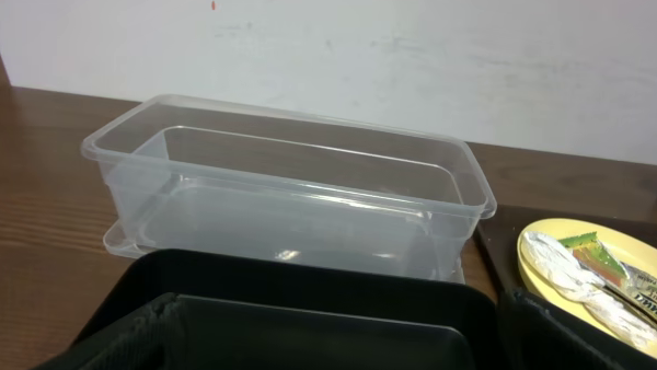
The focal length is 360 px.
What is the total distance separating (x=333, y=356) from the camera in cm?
25.3

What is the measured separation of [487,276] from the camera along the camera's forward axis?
334mm

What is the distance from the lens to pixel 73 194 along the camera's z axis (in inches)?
15.12

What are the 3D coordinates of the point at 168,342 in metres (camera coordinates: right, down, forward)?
(-0.040, 0.039, 0.090)

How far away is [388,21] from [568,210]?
364 mm

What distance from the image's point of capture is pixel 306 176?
1.298 feet

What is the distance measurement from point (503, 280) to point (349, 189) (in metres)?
0.184

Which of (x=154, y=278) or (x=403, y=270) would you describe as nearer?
(x=154, y=278)

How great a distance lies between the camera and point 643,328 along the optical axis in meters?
0.284

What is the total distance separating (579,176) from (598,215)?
112 millimetres

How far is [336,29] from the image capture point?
52.9 cm

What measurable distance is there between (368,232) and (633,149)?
23.96 inches

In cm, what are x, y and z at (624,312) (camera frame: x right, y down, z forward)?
(25.2, 10.8, 29.1)

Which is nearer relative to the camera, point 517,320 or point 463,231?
point 517,320

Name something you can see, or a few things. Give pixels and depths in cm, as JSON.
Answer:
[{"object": "tub", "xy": [294, 194], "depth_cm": 26.0}]

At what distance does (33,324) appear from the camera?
0.255 metres

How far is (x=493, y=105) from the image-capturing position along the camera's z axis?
1.884 feet

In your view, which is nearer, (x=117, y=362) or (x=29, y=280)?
(x=117, y=362)
